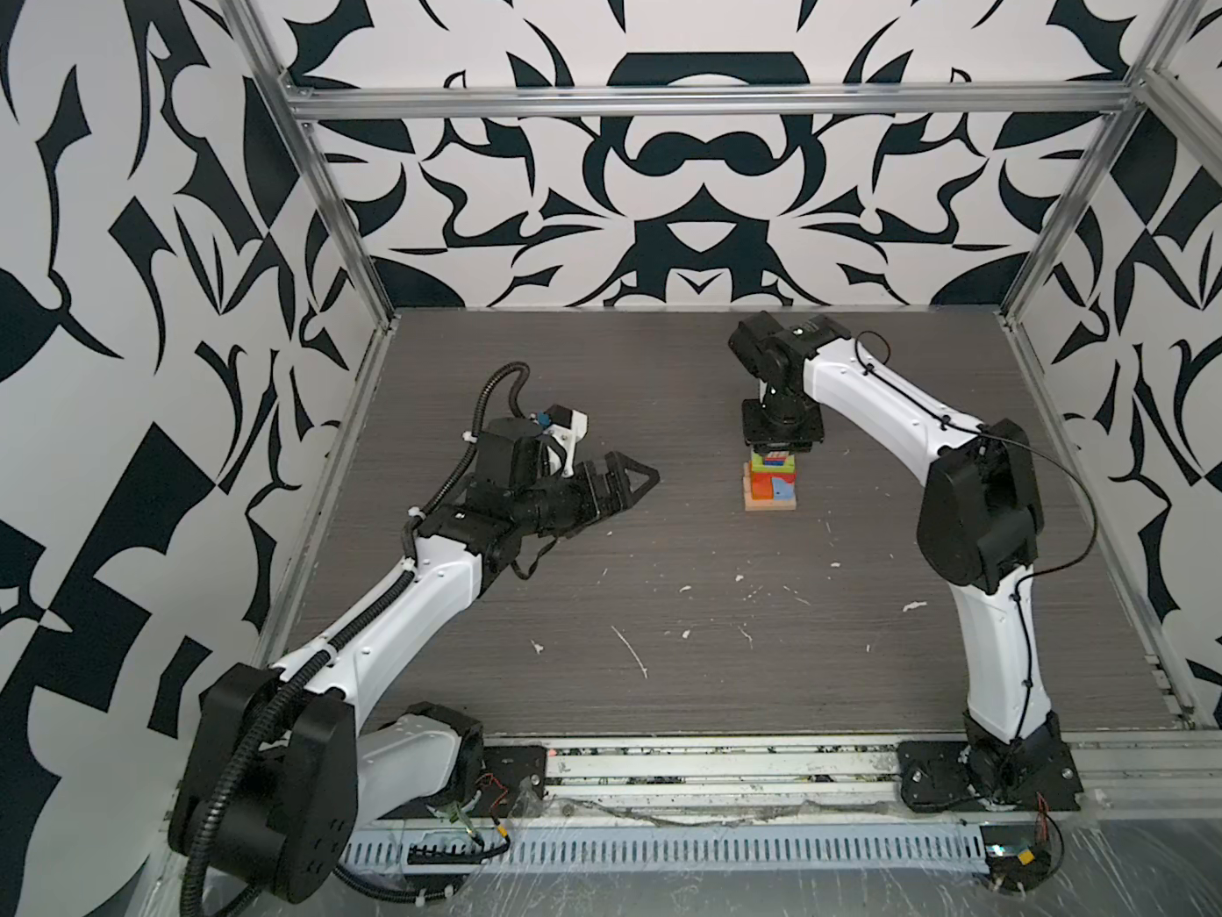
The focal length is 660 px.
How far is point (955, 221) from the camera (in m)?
1.15
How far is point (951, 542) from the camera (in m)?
0.56
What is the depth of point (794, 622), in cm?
87.7
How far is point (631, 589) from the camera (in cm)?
90.7
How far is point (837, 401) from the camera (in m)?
0.67
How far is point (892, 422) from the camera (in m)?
0.61
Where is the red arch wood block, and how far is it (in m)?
(762, 484), 0.971 m
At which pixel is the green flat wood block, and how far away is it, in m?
(758, 462), 0.941 m
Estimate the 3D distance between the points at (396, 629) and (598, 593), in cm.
43.5
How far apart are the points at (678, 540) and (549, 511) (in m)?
0.29
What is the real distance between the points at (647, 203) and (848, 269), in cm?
39.3
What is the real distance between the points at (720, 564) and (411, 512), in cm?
44.6
